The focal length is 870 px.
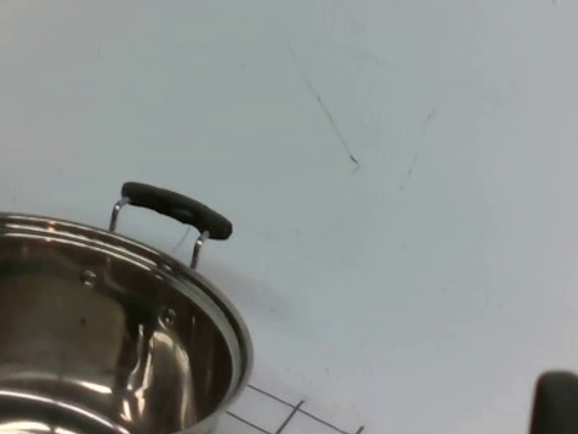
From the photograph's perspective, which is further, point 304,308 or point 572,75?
point 304,308

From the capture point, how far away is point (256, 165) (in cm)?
61.1

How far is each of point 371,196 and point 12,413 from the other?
0.878 feet

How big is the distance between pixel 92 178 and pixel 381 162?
22.8 centimetres

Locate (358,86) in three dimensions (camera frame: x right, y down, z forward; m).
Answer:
(0.045, -0.085, 0.566)

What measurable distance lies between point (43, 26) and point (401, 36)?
10.52 inches

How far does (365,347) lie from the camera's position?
24.74 inches

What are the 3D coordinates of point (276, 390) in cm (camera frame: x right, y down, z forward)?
(-0.9, 13.2, 66.5)

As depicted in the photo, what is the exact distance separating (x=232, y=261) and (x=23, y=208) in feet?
0.599

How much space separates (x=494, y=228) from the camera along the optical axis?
1.853 ft

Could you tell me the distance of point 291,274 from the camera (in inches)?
24.79

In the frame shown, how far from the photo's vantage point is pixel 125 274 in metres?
0.526

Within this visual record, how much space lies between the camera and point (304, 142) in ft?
1.942

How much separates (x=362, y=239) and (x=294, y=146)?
0.080 metres

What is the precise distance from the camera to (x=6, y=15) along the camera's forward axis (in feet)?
2.099

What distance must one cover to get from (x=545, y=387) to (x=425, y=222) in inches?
18.52

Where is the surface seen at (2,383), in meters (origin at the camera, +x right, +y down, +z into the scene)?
(-0.175, 0.101, 0.527)

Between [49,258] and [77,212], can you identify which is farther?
[77,212]

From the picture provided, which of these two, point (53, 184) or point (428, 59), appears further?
point (53, 184)

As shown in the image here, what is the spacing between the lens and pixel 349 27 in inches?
21.81

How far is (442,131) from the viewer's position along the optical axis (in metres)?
0.555
